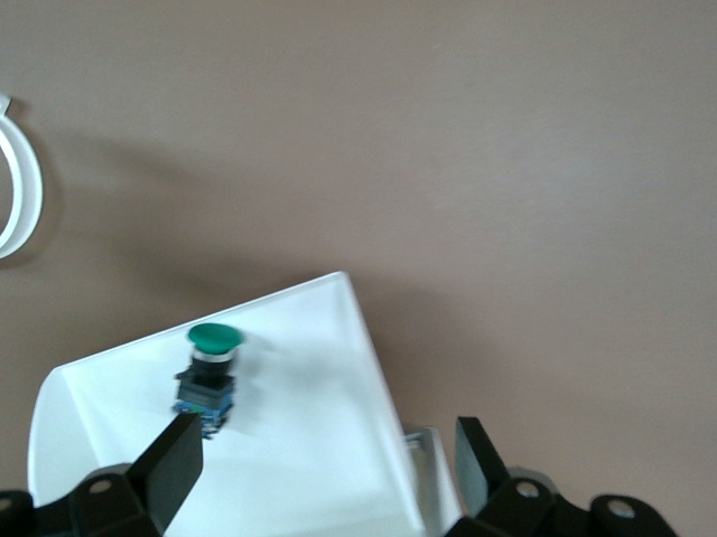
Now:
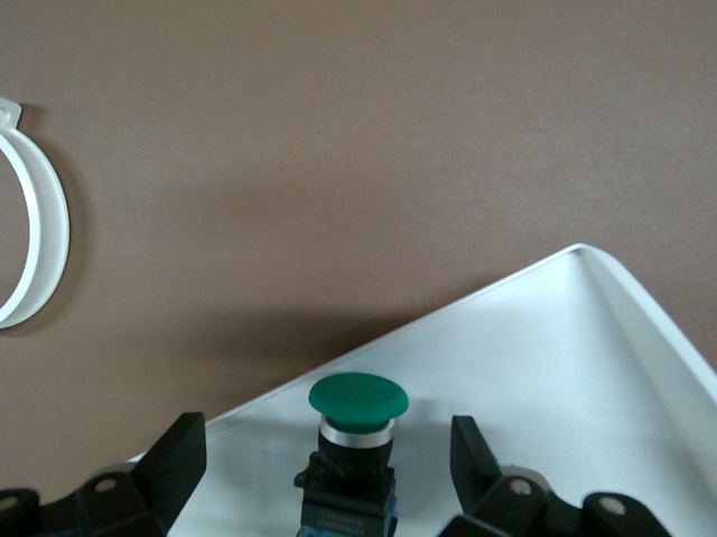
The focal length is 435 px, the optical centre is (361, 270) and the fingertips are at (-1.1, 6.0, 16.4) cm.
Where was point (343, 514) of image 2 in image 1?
[199, 394]
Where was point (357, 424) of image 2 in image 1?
[212, 350]
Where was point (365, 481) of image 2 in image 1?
[214, 379]
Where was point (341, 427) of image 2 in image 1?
[203, 351]
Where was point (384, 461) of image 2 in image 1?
[227, 370]
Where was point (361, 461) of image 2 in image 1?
[213, 369]
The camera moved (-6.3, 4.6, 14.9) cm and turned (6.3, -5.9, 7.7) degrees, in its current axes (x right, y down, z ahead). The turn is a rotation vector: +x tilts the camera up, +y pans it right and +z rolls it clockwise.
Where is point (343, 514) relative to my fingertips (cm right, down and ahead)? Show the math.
In image 1: (199, 394)
Lens distortion: small
With the camera's turn undone = (199, 394) rotated by (-6.3, 5.9, -7.7) degrees = (264, 461)
Disparity in x = 264 − 343 = -79 px
Pixels from centre = 264 − 361 = -97 px
Depth = (focal length × move right − pixels from centre × move ahead) / disparity = (435 × (-6.3) − (-97) × 14.9) / (-79) = (-2740.5 − (-1445.3)) / (-79) = -1295.2 / (-79) = 16.4 cm
Right of the camera = (x − centre x) × depth / focal length = (343 − 361) × 16.4 / 435 = -0.7 cm
Down from the camera = (y − centre y) × depth / focal length = (514 − 270) × 16.4 / 435 = 9.2 cm
Offset = (right, down, depth) − fingertips = (-0.7, 9.2, 16.4) − (-1.1, 6.0, 16.4) = (0.4, 3.2, 0.0) cm
If I closed now, would that point be between the fingertips? no
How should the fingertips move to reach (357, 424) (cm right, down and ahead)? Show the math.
In image 1: (212, 350)
Lens distortion: small
With the camera's turn undone = (212, 350) rotated by (-6.3, 5.9, -7.7) degrees = (272, 414)
Disparity in x = 272 − 357 = -85 px
Pixels from centre = 272 − 361 = -89 px
Depth = (focal length × move right − pixels from centre × move ahead) / disparity = (435 × (-6.3) − (-89) × 14.9) / (-85) = (-2740.5 − (-1326.1)) / (-85) = -1414.4 / (-85) = 16.6 cm
Right of the camera = (x − centre x) × depth / focal length = (357 − 361) × 16.6 / 435 = -0.2 cm
Down from the camera = (y − centre y) × depth / focal length = (424 − 270) × 16.6 / 435 = 5.9 cm
Offset = (right, down, depth) − fingertips = (-0.2, 5.9, 16.6) − (-1.1, 6.0, 16.4) = (0.9, -0.1, 0.2) cm
If I closed now, would that point be between the fingertips? yes
